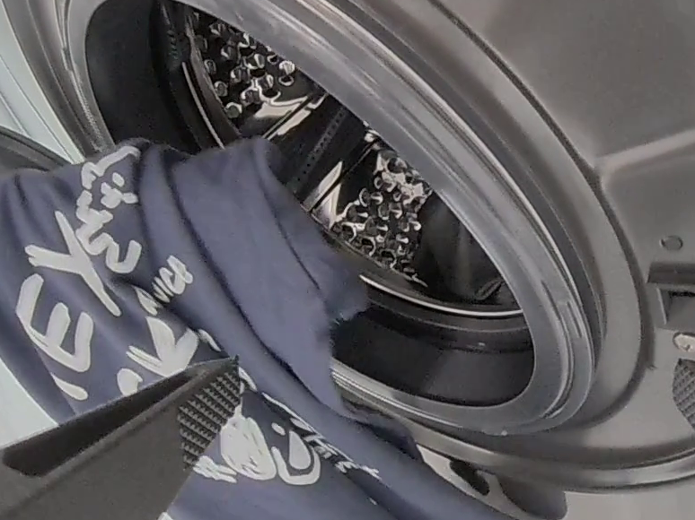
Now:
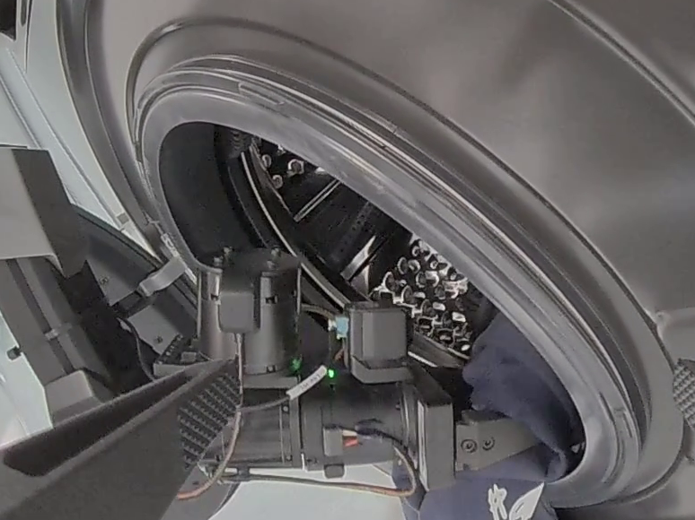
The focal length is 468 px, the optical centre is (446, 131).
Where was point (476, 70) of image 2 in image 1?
out of view
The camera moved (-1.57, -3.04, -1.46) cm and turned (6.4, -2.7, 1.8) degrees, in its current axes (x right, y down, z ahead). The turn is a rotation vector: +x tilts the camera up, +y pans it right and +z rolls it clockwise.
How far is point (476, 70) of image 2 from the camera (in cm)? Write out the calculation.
Match in image 1: out of view, so can't triangulate
Depth by eye ≈ 10.1 cm
